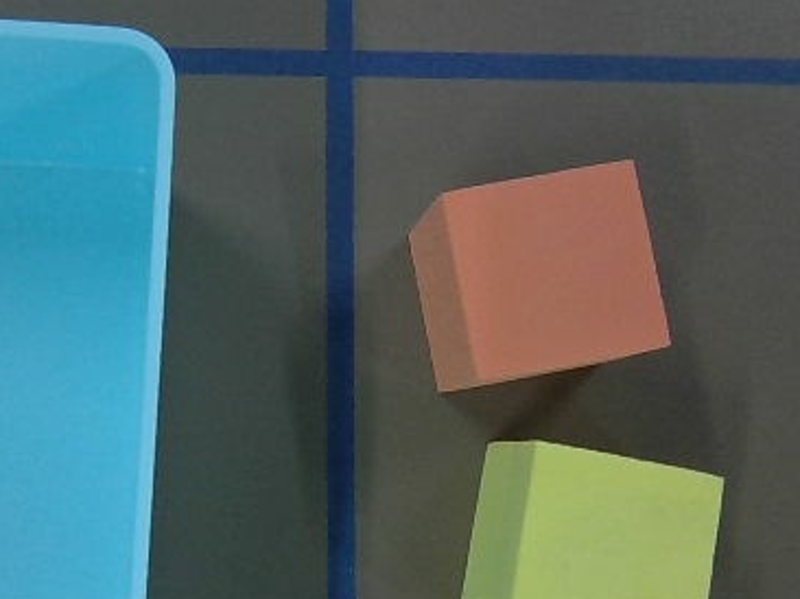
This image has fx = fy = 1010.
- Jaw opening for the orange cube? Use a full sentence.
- The breadth of the orange cube is about 7.8 centimetres.
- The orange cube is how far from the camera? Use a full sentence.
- The orange cube lies at roughly 31.7 centimetres from the camera.
